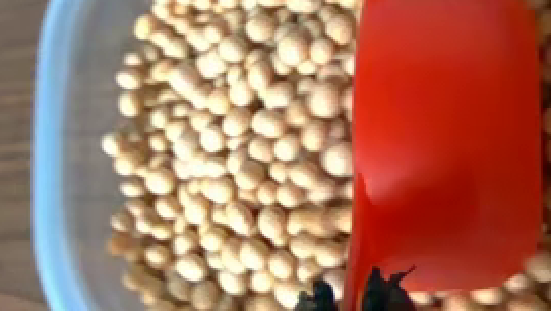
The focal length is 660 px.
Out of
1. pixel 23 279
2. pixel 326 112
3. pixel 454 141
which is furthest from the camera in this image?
pixel 23 279

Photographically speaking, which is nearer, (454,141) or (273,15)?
(454,141)

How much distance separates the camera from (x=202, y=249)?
0.165 m

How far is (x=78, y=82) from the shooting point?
0.544 feet

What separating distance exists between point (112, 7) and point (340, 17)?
0.058 metres

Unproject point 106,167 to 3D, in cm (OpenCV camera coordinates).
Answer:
(-4.2, 0.3, 16.9)

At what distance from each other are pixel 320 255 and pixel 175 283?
0.120 feet

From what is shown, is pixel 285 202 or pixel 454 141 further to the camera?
pixel 285 202

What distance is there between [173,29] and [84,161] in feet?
0.130

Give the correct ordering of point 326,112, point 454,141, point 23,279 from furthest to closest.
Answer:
1. point 23,279
2. point 326,112
3. point 454,141

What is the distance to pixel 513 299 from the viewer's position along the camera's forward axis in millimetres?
132

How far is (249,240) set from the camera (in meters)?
0.159

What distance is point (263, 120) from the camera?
0.159 metres

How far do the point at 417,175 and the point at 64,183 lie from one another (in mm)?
94

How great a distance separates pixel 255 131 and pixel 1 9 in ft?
0.549

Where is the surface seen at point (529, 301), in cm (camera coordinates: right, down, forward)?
(5.1, 2.9, 13.0)

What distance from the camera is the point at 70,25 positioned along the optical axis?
0.163 meters

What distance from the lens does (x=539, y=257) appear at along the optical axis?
0.130 meters

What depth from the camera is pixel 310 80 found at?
0.154 metres

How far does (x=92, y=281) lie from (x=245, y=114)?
53 millimetres

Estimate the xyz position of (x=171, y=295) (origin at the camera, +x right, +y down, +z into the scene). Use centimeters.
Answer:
(-2.5, 3.4, 16.6)

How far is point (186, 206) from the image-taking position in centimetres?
16.5

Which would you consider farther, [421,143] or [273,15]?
[273,15]
